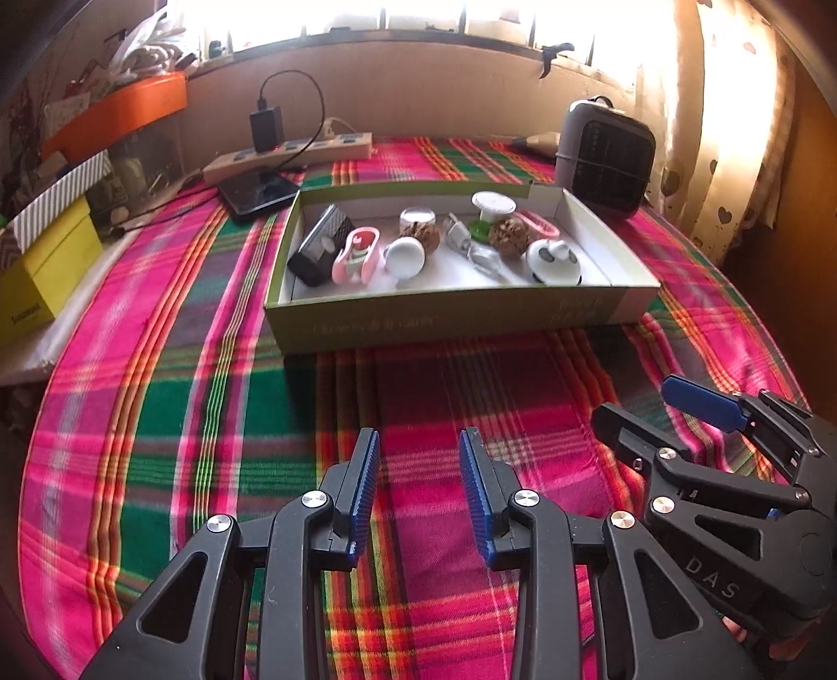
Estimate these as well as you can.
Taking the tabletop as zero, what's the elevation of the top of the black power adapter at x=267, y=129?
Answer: It reaches 0.088 meters.
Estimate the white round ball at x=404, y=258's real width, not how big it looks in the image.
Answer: Probably around 0.026 meters.
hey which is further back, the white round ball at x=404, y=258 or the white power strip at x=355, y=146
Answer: The white power strip, it's more distant.
